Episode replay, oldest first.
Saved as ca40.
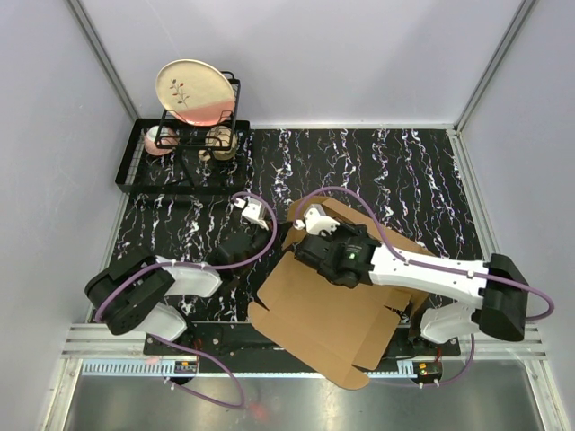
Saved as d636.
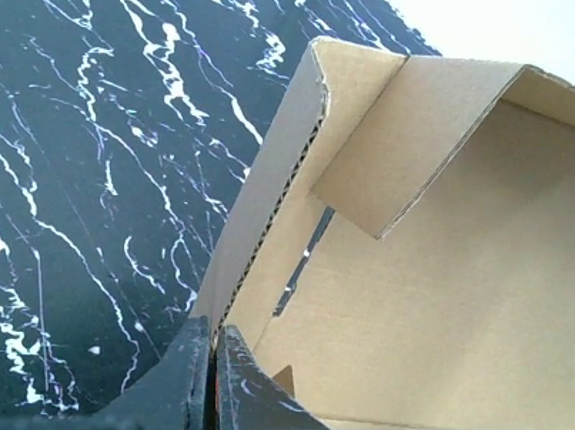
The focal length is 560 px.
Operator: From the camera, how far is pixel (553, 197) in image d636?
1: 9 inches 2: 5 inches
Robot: 1
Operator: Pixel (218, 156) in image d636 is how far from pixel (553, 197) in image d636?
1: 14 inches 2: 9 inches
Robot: 2
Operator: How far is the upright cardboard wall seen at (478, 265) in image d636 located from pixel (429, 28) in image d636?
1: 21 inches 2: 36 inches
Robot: 1
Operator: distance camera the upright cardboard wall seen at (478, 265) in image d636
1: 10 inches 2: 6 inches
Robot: 1
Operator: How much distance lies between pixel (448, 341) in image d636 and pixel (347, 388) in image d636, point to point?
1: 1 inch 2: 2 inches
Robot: 2
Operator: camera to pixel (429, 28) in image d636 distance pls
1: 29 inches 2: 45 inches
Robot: 1
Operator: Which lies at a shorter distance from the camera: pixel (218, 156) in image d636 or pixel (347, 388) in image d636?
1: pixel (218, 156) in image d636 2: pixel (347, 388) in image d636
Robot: 2
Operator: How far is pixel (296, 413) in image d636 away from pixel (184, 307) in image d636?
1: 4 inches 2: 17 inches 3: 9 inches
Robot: 3
